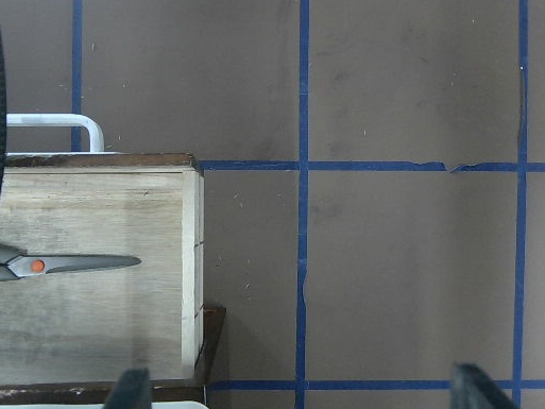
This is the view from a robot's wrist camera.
Distance of point (x=169, y=238) from the lens in centimetres? Roughly is fine. 40
Can you tell how far point (x=414, y=19) is from the camera in centimetres? Roughly is fine. 53
Need the closer of point (x=129, y=376) and point (x=455, y=220) to the camera. point (x=129, y=376)
From where this photo was taken, how far away is point (x=227, y=250) in centimetres? Roughly is fine. 53
what is distance of point (x=450, y=285) to the camera
Report lengths in centimetres. Roughly is fine. 54
Report the depth value at point (x=208, y=280). Report lengths in centimetres. Roughly is fine. 53
What is the true 3D distance from point (x=169, y=238) to point (x=208, y=280) in centimetres? Roughly is fine. 15
